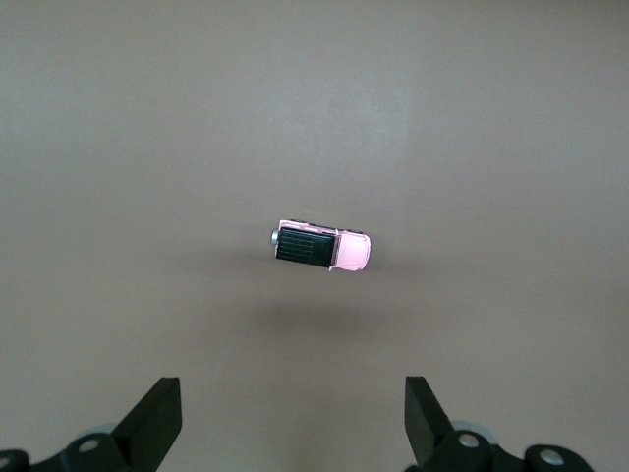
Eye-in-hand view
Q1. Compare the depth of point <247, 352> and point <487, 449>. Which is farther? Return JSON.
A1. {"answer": "point <247, 352>"}

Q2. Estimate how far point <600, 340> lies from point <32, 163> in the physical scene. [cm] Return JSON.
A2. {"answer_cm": 83.8}

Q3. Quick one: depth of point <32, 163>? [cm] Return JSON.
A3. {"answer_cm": 52.1}

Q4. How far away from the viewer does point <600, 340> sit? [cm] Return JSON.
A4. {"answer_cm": 54.4}

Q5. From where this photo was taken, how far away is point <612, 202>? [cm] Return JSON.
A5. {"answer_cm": 50.7}

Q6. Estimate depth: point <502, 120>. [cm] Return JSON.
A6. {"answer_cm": 49.2}

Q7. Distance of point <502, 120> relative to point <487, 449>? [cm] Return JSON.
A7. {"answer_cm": 48.7}

